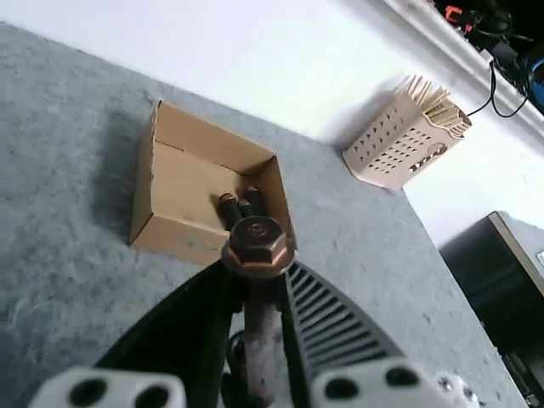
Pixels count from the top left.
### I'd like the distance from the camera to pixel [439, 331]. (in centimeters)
Close to 53.7 centimeters.

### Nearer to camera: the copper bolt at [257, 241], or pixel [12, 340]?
The copper bolt at [257, 241].

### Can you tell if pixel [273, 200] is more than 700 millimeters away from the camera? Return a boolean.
false

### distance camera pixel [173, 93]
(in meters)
Its depth is about 0.517 meters.

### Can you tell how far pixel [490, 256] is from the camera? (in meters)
1.247 meters from the camera.

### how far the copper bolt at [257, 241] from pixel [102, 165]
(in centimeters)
Somewhere around 30.7 centimeters.

